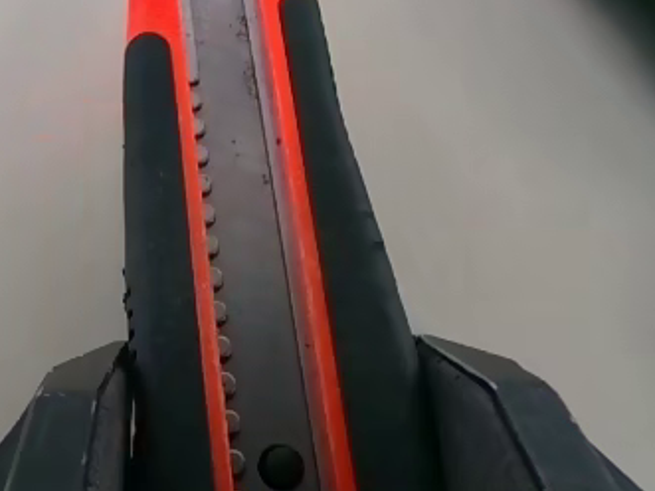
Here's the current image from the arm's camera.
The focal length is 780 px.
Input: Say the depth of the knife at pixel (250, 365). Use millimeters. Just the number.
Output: 87
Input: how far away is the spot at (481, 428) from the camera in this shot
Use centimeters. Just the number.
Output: 7.3
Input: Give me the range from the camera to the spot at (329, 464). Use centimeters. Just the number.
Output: 7.9
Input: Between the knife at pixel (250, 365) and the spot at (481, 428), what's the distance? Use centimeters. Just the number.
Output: 2.7
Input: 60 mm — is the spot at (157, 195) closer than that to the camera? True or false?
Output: False
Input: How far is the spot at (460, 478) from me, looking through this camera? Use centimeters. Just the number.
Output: 7.6
